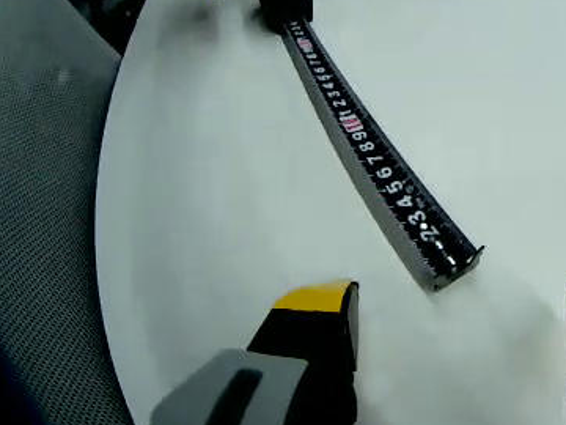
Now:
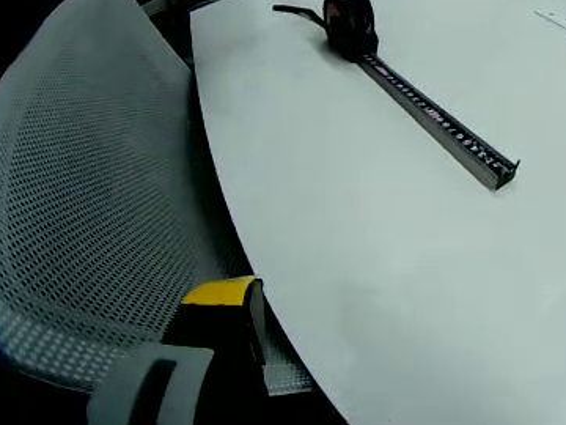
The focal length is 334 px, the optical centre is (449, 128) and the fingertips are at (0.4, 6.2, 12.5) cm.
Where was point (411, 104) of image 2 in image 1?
[326, 99]
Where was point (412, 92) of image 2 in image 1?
[334, 81]
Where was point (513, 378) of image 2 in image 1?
out of view
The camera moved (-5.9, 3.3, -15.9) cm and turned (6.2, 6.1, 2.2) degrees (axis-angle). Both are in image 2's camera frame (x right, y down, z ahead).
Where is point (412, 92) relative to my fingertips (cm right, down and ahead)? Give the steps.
Same point in image 1: (334, 81)
Lens distortion: small
Without the rotation = (334, 81) rotated by (-6.2, -6.1, -2.2) degrees = (293, 122)
Parallax in x = 293 - 412 = -119 px
Pixels from centre = 293 - 449 = -156 px
Depth = (focal length · move right - pixels from centre · move ahead) / parallax = (334 · (-5.9) - (-156) · (-15.9)) / (-119) = (-1970.6 - 2480.4) / (-119) = -4451 / (-119) = 37.4 cm
Right of the camera = (x - centre x) · depth / focal length = (412 - 449) · 37.4 / 334 = -4.1 cm
Down from the camera = (y - centre y) · depth / focal length = (92 - 128) · 37.4 / 334 = -4.0 cm
From the fingertips = (right, down, depth) - fingertips = (-4.1, -4.0, 37.4) - (0.4, 6.2, 12.5) = (-4.5, -10.2, 24.9) cm
Between the fingers? no
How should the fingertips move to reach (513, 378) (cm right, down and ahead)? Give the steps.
Same point in image 1: out of view, so can't triangulate
Depth ≈ 17.3 cm
Right of the camera ≈ 4.2 cm
Down from the camera ≈ 16.6 cm
From the fingertips = (right, down, depth) - fingertips = (4.2, 16.6, 17.3) - (0.4, 6.2, 12.5) = (3.8, 10.4, 4.8) cm
Between the fingers? no
